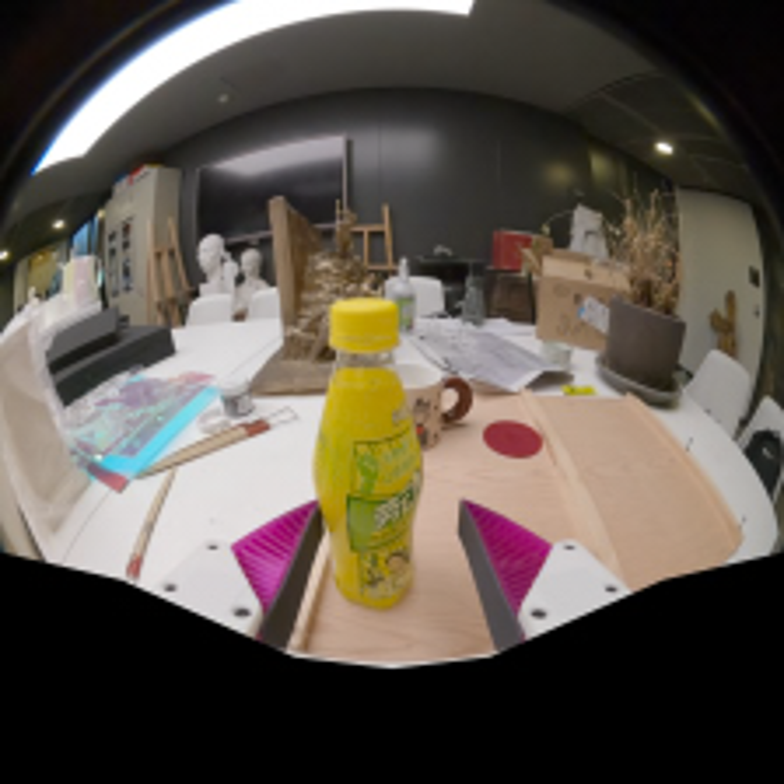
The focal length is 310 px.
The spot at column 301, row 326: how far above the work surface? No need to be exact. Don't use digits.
four inches
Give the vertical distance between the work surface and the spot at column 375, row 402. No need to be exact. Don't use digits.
seven inches
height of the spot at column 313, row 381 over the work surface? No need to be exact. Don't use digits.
one inch
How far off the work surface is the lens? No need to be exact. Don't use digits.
ten inches
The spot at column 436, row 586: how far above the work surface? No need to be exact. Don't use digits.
zero inches
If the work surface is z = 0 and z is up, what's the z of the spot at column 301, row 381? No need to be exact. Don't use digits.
one inch
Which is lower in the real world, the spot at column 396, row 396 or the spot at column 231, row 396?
the spot at column 231, row 396
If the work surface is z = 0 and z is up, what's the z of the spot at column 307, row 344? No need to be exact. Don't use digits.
two inches
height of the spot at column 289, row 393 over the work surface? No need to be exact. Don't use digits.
zero inches
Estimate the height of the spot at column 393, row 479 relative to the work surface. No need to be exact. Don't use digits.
six inches
